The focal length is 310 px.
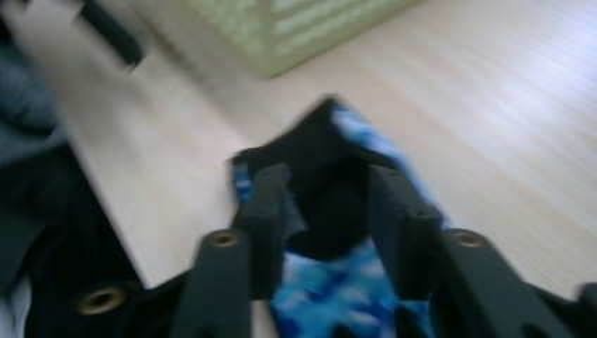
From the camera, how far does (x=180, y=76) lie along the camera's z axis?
218mm

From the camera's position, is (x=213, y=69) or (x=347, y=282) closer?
(x=347, y=282)

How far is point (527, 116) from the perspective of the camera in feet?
0.667

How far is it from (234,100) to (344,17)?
9.9 centimetres

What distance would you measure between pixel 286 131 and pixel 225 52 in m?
0.108

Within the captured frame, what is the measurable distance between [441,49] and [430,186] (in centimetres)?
12.7

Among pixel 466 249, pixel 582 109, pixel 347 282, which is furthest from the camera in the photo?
pixel 582 109

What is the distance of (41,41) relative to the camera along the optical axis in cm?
23.6

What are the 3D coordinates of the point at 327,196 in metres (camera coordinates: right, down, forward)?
(0.011, 0.011, 0.117)

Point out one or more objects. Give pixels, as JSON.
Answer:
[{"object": "cloth", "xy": [331, 144]}]

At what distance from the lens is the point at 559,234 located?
0.159m

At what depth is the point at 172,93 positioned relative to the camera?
208 millimetres

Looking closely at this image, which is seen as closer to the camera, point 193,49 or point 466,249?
point 466,249

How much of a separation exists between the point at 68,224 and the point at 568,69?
42.9 cm

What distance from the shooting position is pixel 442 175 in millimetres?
177

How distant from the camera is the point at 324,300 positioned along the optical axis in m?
0.101

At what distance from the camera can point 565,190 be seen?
6.83 inches

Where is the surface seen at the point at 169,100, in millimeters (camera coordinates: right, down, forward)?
(-86, -46, 205)
